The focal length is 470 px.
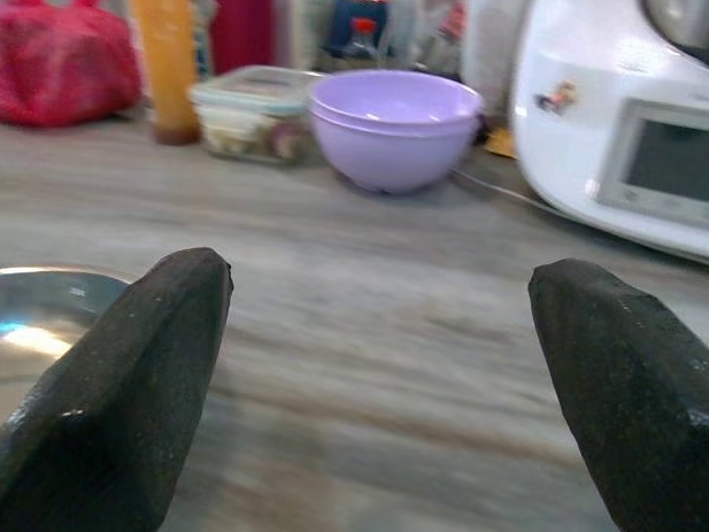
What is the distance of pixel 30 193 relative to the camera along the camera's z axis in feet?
1.18

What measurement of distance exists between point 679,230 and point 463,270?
0.15m

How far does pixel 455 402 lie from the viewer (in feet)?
0.70

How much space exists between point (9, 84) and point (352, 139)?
0.36 metres

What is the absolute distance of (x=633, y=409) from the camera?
0.217 ft

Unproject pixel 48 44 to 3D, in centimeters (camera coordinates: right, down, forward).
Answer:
(-30.3, -21.9, 46.1)

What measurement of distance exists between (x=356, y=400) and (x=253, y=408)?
0.148 feet

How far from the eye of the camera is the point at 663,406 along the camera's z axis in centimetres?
6.1

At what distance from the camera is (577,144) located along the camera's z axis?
345mm

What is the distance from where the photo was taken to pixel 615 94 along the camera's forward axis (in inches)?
13.49

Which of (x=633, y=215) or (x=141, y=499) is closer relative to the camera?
(x=141, y=499)

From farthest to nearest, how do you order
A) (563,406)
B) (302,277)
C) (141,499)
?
(302,277) → (563,406) → (141,499)

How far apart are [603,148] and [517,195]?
0.250 feet

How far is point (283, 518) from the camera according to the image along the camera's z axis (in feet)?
0.54

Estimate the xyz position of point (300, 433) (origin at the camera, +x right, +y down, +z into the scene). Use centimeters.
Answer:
(-2.2, 6.8, 19.3)

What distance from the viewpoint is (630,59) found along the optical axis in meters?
0.34

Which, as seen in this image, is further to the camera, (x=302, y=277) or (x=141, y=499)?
(x=302, y=277)

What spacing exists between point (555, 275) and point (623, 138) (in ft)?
0.99

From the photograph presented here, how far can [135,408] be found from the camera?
0.200 ft

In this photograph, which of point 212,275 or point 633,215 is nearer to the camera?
point 212,275

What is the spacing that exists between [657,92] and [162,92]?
0.42 metres

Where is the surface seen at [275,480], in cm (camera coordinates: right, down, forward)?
(-3.0, 8.0, 17.5)

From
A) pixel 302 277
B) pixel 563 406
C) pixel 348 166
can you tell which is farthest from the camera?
pixel 348 166
